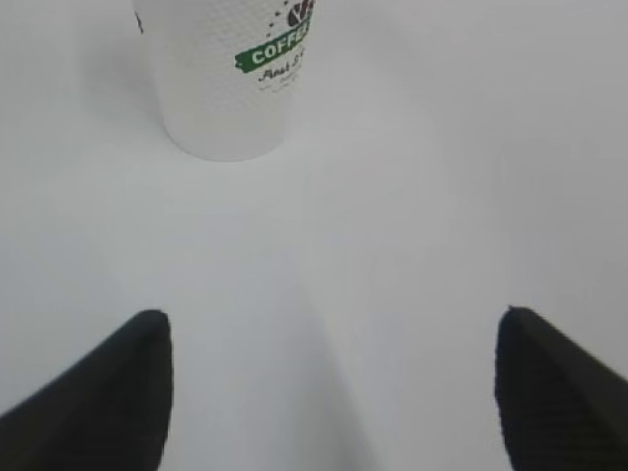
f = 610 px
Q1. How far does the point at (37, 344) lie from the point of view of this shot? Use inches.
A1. Somewhere near 8.1in.

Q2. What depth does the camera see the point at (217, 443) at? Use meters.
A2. Looks like 0.191m.

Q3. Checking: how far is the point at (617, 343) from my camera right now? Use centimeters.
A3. It's about 22.6cm away.

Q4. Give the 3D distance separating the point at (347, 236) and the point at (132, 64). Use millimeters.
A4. That's roughly 148mm.

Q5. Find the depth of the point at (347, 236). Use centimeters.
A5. Its depth is about 24.7cm.

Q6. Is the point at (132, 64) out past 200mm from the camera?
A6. Yes.

